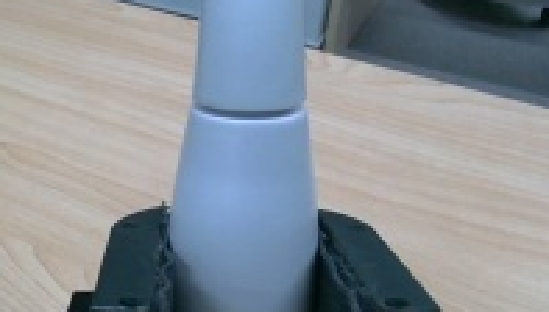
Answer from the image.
Estimate how far pixel (519, 249) lies from pixel (121, 271) in the physical scene. ~26.1cm
How far does the camera sit from pixel (427, 1)? ~187.5cm
Does pixel (522, 118) sit beyond the 82cm mark from the camera? No
Distance of pixel (121, 271) from the lens? ~8.0cm
Can you tell me which is farther away, pixel (519, 249) or pixel (196, 224)? Pixel (519, 249)
Range to pixel (419, 34)? ~172.2cm
